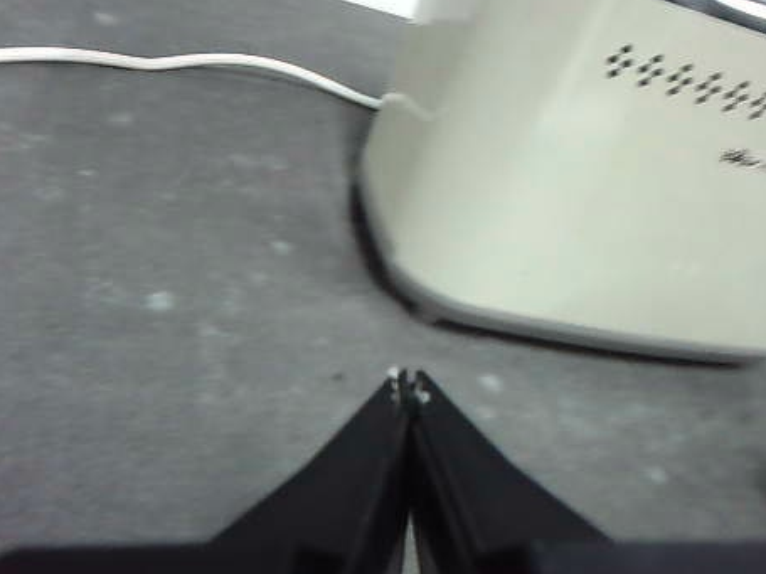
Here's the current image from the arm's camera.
> Please state the horizontal and vertical adjustment that aligns the gripper's axis with the toaster at 643,140. Report lengths in centimetres. Digits only. Positive means right and up.
(+9.3, +0.4)
> Estimate how much forward motion is left before the fingertips draw level with the toaster at 643,140. Report lengths in centimetres. Digits only.
18.2
